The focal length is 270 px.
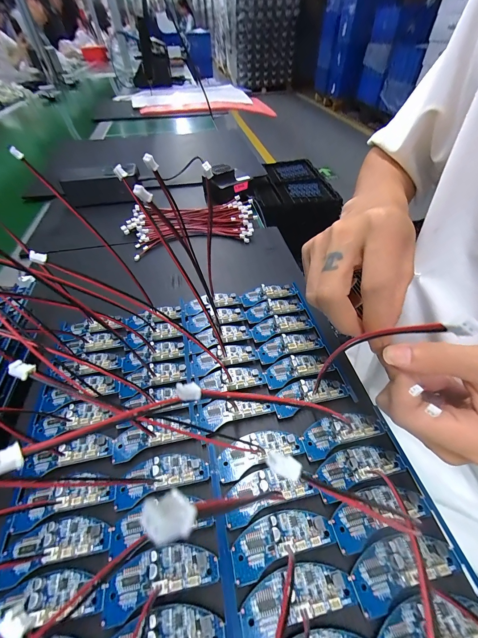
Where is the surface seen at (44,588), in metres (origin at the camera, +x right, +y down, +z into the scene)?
(-0.110, 0.152, 0.152)

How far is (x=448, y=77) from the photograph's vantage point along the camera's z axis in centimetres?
22.2

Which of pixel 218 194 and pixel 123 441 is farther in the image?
pixel 218 194

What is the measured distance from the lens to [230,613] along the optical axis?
0.476 ft

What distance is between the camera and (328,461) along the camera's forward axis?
0.19 metres

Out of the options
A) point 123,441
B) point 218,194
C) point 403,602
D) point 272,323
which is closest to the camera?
point 403,602

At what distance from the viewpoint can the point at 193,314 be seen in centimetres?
29.8

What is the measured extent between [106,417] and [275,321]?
0.582 ft

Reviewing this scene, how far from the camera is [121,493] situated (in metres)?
0.18

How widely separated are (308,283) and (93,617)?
0.772 ft

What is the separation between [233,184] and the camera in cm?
47.1

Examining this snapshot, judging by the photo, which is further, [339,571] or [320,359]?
[320,359]

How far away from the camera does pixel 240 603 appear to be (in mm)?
148

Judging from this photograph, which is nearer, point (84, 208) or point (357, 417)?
point (357, 417)

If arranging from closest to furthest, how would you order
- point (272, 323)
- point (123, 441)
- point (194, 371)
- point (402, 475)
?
point (402, 475) < point (123, 441) < point (194, 371) < point (272, 323)

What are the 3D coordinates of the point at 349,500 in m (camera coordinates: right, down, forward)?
(0.073, 0.120, 0.177)

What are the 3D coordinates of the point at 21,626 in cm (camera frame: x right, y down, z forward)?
(-11.3, 16.1, 14.0)

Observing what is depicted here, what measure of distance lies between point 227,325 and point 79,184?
39.0 cm

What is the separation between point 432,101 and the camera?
0.766ft

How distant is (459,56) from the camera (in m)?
0.21

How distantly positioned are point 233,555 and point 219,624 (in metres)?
0.03

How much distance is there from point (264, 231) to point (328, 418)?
30.2 cm

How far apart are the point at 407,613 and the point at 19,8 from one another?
2346 mm
